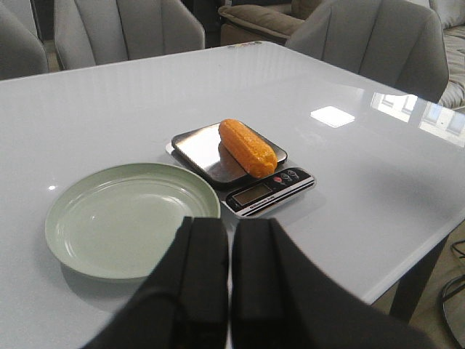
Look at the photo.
> Determine the physical width of the corn.
about 4.7 cm
> How far away does the scale sit from the point where this was shot?
about 47.1 cm
> In the actual world, the scale at (249, 196) is how far from the corn at (249, 149)?
about 6.3 cm
